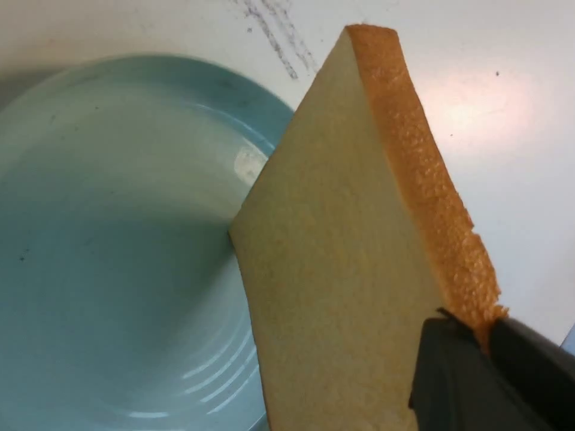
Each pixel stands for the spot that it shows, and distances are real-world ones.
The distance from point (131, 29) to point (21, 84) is 5.4 cm.
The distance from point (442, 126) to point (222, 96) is 18.7 cm.
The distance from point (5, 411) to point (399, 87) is 17.2 cm.
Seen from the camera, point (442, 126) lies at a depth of 36.5 cm.
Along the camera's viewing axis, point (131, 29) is 22.8 cm out.
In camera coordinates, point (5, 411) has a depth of 18.8 cm.
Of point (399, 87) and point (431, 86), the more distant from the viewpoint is point (431, 86).
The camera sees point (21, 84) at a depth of 19.6 cm.
